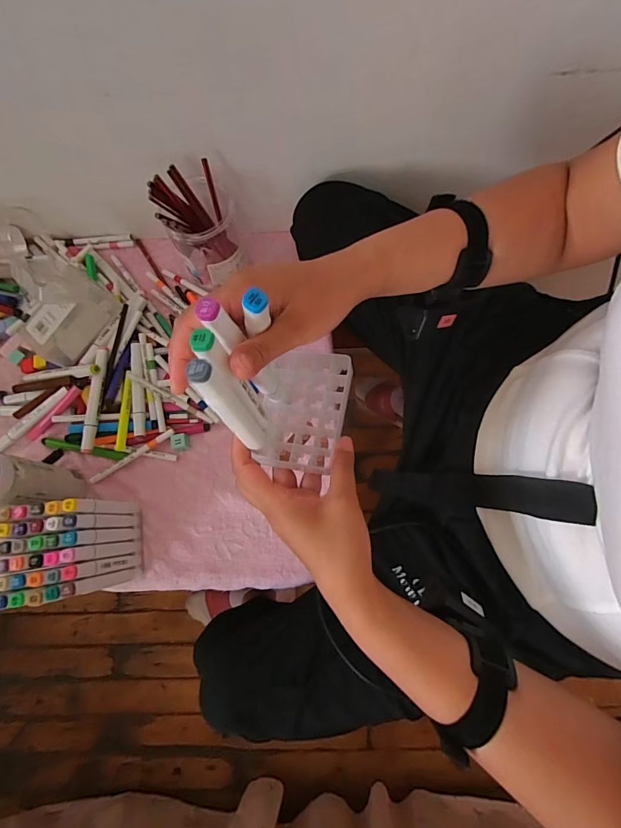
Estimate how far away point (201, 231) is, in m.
0.531
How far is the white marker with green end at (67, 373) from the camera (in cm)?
58.7
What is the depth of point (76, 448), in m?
0.575
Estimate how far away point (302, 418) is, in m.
0.343
